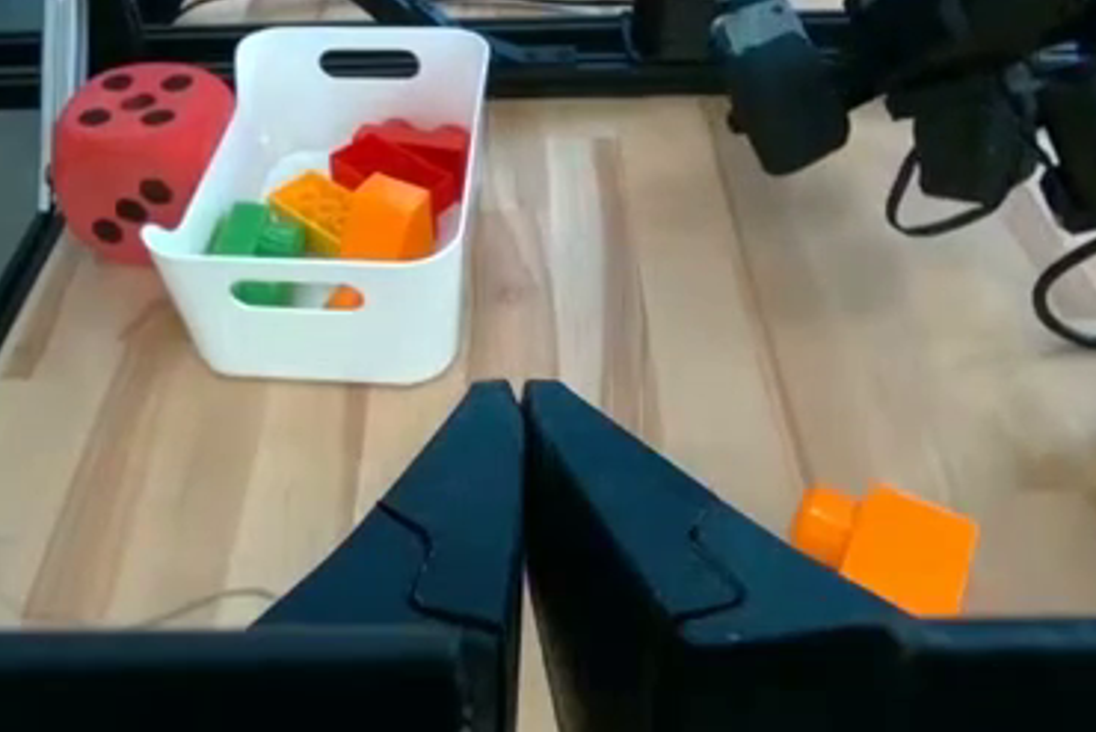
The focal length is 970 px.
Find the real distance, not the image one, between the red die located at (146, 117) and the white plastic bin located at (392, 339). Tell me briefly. Estimated: 0.17 m.
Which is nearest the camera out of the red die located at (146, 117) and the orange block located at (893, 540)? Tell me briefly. The closer one is the orange block.
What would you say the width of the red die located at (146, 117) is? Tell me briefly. Looks like 0.08 m.
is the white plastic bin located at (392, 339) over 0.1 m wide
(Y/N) Y.
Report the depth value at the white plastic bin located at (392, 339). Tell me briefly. 0.42 m from the camera.
